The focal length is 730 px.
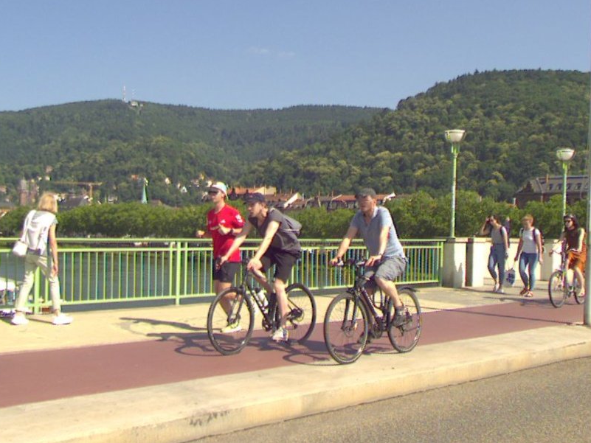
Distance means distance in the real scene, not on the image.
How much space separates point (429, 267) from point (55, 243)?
9538mm

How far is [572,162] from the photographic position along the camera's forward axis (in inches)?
821

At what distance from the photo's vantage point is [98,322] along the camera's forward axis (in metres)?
9.53

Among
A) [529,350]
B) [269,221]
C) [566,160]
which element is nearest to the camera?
[269,221]

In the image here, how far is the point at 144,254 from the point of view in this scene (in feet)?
36.9

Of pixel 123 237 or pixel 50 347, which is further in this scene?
pixel 123 237

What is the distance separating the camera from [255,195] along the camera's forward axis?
313 inches

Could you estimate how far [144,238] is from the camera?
11188 millimetres

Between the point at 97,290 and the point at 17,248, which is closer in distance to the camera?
the point at 17,248

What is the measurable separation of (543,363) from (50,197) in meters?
6.40

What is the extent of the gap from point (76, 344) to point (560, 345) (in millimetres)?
5876

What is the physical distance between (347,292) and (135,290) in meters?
4.64

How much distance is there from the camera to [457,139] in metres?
17.0

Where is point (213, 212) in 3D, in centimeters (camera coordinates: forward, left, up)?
(927, 106, 11)

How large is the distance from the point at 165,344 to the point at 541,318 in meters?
6.33

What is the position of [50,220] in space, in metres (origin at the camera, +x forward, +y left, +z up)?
(9.15, 3.14, 0.02)

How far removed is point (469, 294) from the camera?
1497cm

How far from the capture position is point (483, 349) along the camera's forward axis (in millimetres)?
8690

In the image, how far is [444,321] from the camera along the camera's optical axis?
35.8 feet

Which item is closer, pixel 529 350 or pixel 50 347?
pixel 50 347

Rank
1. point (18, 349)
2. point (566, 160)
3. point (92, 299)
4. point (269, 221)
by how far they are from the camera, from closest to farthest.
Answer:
point (18, 349) < point (269, 221) < point (92, 299) < point (566, 160)

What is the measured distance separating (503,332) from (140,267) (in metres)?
5.33

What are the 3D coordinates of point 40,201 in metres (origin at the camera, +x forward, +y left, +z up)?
(9.22, 3.30, 0.25)
